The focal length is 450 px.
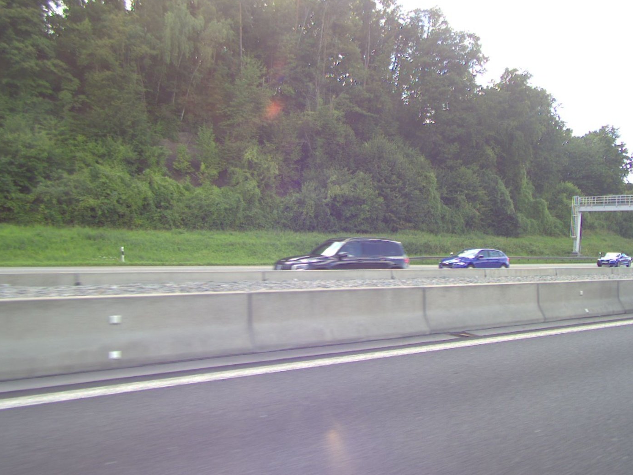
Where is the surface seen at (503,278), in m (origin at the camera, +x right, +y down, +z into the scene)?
(4.90, 1.04, 11.84)

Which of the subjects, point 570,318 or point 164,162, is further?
point 164,162

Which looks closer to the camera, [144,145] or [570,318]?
[570,318]

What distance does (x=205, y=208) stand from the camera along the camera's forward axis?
44.5 metres

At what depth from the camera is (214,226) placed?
4438 centimetres

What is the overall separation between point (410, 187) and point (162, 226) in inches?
1284

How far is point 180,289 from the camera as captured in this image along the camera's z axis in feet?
24.3

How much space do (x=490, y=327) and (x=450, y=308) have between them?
0.89 m

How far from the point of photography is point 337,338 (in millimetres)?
7144

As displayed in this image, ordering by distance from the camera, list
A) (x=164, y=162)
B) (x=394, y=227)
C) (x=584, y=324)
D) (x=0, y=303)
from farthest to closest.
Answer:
(x=394, y=227) → (x=164, y=162) → (x=584, y=324) → (x=0, y=303)

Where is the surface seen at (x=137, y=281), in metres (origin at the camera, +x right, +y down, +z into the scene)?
(-3.18, 0.75, 7.94)

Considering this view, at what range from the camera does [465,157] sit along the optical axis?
2976 inches

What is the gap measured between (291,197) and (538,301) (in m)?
40.7

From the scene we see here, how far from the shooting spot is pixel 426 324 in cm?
828

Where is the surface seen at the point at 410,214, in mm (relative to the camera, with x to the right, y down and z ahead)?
(12393, -2869, 59831)

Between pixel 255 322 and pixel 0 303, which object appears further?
pixel 255 322

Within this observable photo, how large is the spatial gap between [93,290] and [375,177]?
54.5 metres

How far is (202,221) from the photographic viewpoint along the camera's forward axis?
44.5 meters

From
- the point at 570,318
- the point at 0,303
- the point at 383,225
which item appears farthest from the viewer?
the point at 383,225

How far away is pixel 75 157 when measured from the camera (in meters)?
40.6

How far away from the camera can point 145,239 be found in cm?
3324

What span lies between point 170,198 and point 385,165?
28.6 m

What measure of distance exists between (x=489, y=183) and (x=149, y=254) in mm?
57677
